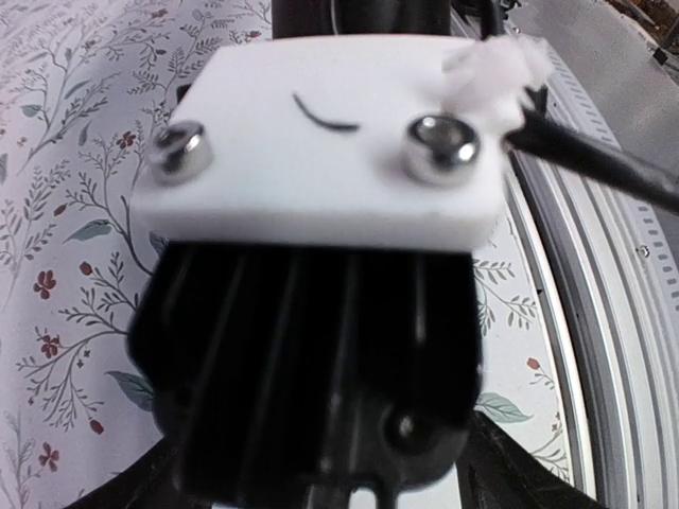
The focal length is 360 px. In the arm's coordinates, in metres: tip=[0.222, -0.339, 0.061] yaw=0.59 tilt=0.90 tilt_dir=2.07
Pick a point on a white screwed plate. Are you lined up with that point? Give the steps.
White screwed plate: at (319, 139)
Going straight down, the gripper lands at: (323, 425)
Gap right in the image ≈ -0.011 m
Gap up in the image ≈ 0.030 m
Image right, in the arm's axes = (cos(yaw), sin(yaw)) = (cos(0.59), sin(0.59)) = (0.831, 0.556)
Image up, in the arm's axes = (-sin(yaw), cos(yaw)) = (-0.556, 0.831)
Move = gap right × image right + gap up × image up = -0.011 × (0.831, 0.556) + 0.030 × (-0.556, 0.831) = (-0.026, 0.019) m
Goal = tip + move = (0.222, -0.339) + (-0.026, 0.019) = (0.196, -0.320) m
Length of the move = √((-0.026)² + 0.019²) = 0.032 m
Lined up (within 0.02 m)? 0.032 ≥ 0.02, so no
